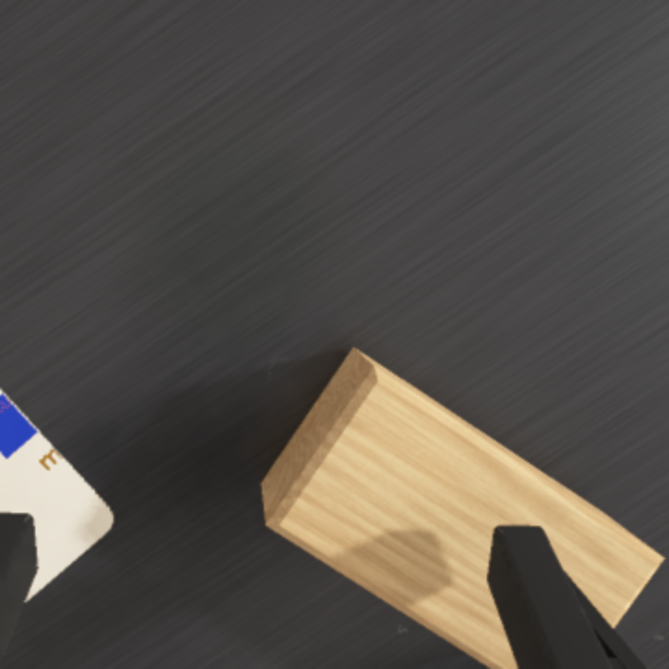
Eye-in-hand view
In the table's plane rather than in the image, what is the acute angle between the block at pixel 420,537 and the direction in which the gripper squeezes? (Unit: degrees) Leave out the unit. 32
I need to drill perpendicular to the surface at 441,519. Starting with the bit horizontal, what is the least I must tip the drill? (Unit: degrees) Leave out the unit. 90
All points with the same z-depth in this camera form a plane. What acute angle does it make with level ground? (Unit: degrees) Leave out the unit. 9
